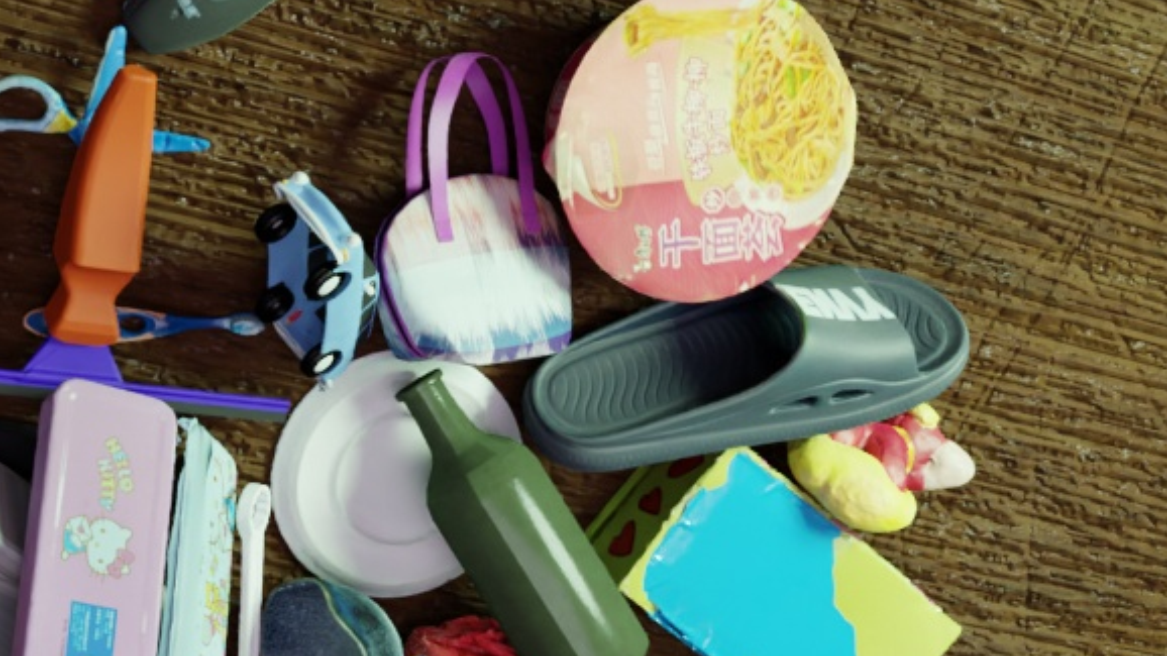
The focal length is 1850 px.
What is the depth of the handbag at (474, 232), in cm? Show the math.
Edges: (474, 52), (474, 364)
Physical size parallel to the image plane ≈ 17.5 cm
Size in pixels = 364 − 52 = 312 px
Depth = focal length × physical size / size in pixels = 1850 × 17.5 / 312 = 103.8 cm
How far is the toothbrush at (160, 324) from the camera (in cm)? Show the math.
Edges: (23, 324), (267, 324)
Physical size parallel to the image plane ≈ 13.6 cm
Size in pixels = 267 − 23 = 244 px
Depth = focal length × physical size / size in pixels = 1850 × 13.6 / 244 = 103.1 cm
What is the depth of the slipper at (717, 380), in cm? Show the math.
Edges: (520, 416), (962, 320)
Physical size parallel to the image plane ≈ 26.4 cm
Size in pixels = √((962 − 520)² + (416 − 320)²) = 452 px
Depth = focal length × physical size / size in pixels = 1850 × 26.4 / 452 = 108.1 cm
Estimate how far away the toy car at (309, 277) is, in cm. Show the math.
Edges: (306, 173), (306, 375)
Physical size parallel to the image plane ≈ 10.8 cm
Size in pixels = 375 − 173 = 202 px
Depth = focal length × physical size / size in pixels = 1850 × 10.8 / 202 = 98.9 cm
